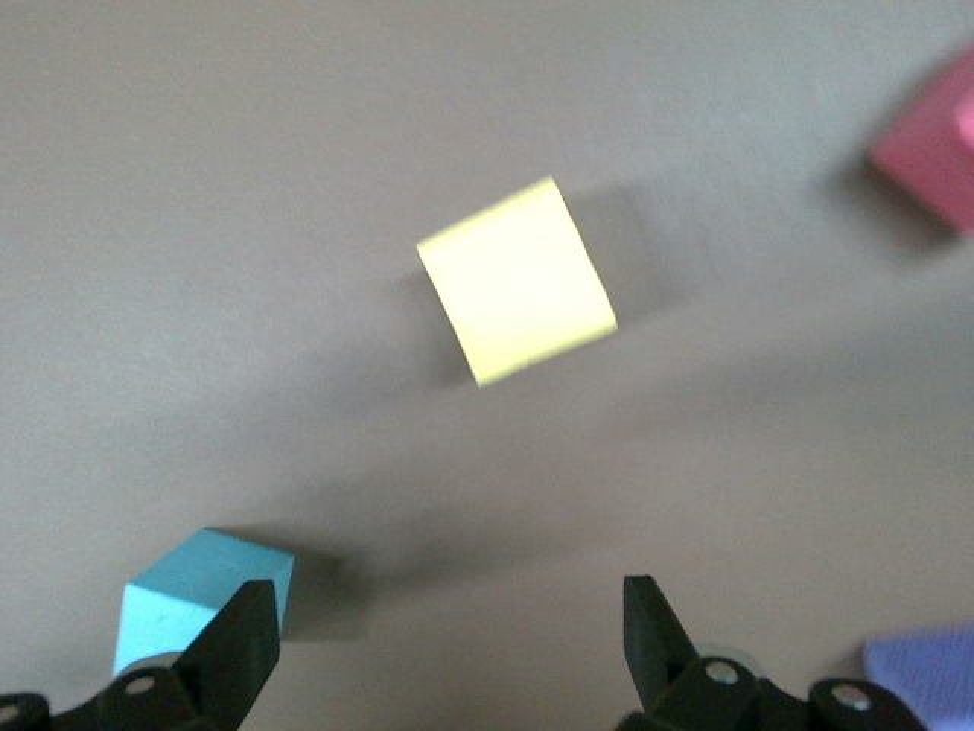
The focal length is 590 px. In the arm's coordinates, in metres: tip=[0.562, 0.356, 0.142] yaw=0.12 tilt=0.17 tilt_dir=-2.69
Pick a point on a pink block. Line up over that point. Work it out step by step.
Pink block: pixel (929, 148)
Going straight down, the gripper lands at: (512, 436)
Gap right in the picture ≈ 0.166 m
Gap up in the picture ≈ 0.131 m
Picture right, in the arm's axes = (cos(yaw), sin(yaw)) = (cos(0.12), sin(0.12)) = (0.993, 0.120)
Picture up, in the arm's axes = (-sin(yaw), cos(yaw)) = (-0.120, 0.993)
Move = gap right * picture right + gap up * picture up = 0.166 * (0.993, 0.120) + 0.131 * (-0.120, 0.993) = (0.149, 0.150) m
New position = tip + move = (0.562, 0.356) + (0.149, 0.150) = (0.711, 0.506) m
Length of the move = sqrt(0.149^2 + 0.150^2) = 0.211 m
Lined up to begin with (within 0.02 m)? 0.211 >= 0.02, so no
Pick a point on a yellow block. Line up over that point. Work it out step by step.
Yellow block: pixel (515, 280)
Going straight down, the gripper lands at: (512, 436)
Gap right in the picture ≈ 0.008 m
Gap up in the picture ≈ 0.081 m
Picture right, in the arm's axes = (cos(yaw), sin(yaw)) = (cos(0.12), sin(0.12)) = (0.993, 0.120)
Picture up, in the arm's axes = (-sin(yaw), cos(yaw)) = (-0.120, 0.993)
Move = gap right * picture right + gap up * picture up = 0.008 * (0.993, 0.120) + 0.081 * (-0.120, 0.993) = (-0.002, 0.081) m
New position = tip + move = (0.562, 0.356) + (-0.002, 0.081) = (0.560, 0.437) m
Length of the move = sqrt((-0.002)^2 + 0.081^2) = 0.081 m
Lined up to begin with (within 0.02 m)? 0.081 >= 0.02, so no
